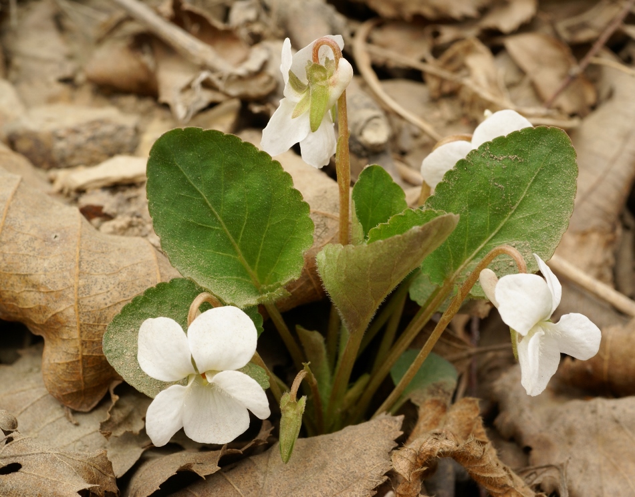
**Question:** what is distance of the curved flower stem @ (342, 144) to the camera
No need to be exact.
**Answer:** ~14 centimeters.

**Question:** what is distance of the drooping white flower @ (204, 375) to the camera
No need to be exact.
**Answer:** ~13 centimeters.

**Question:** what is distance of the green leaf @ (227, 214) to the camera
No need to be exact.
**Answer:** ~15 centimeters.

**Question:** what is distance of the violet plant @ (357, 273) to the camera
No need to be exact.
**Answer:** ~13 centimeters.

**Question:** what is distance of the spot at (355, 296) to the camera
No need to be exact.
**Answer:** ~14 centimeters.

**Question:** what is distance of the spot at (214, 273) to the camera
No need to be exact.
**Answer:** ~15 centimeters.

